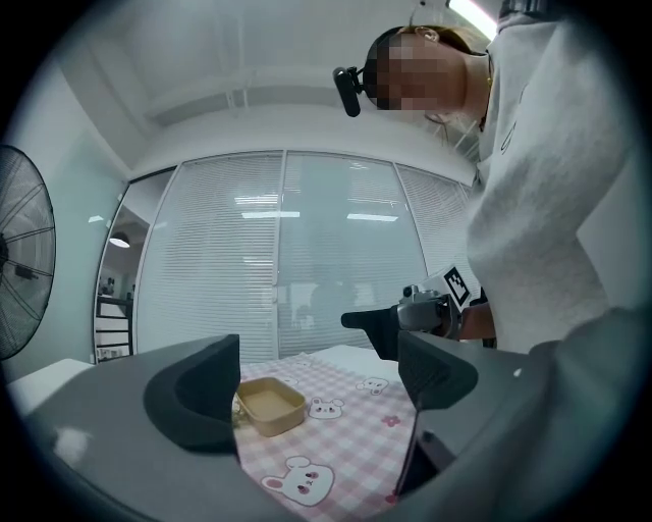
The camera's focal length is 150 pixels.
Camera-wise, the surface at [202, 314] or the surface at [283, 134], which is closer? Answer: the surface at [202, 314]
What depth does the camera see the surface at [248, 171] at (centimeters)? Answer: approximately 109.7cm
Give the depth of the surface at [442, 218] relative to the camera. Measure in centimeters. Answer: approximately 125.7cm
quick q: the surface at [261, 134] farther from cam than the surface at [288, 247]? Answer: yes
